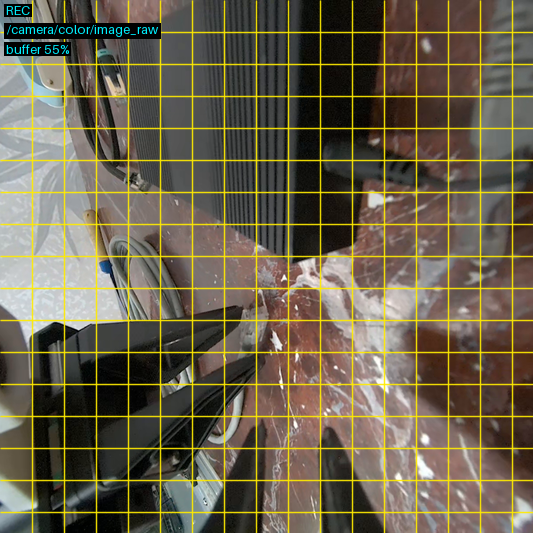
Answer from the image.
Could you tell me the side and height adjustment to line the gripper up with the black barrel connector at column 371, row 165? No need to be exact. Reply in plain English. Adjust 1 inch to the right and 3 inches up.
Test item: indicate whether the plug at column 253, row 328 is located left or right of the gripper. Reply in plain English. The plug at column 253, row 328? left.
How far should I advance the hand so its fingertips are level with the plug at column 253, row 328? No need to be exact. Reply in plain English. 3 inches.
